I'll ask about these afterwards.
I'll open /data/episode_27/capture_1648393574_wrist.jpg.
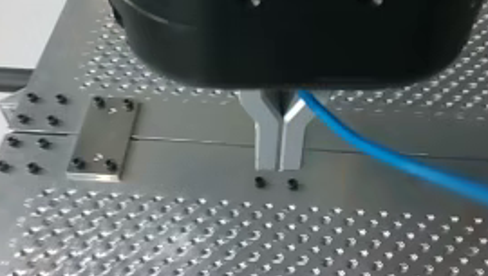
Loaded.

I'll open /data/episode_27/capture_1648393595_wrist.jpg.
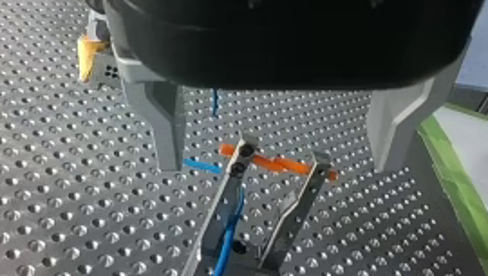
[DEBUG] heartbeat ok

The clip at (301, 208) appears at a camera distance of 7.0 inches.
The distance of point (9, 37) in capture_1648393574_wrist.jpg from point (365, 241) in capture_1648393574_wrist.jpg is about 60.3 inches.
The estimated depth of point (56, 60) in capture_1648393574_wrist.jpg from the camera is 24.1 inches.
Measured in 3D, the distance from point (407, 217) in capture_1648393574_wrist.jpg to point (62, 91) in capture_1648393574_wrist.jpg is 14.6 inches.
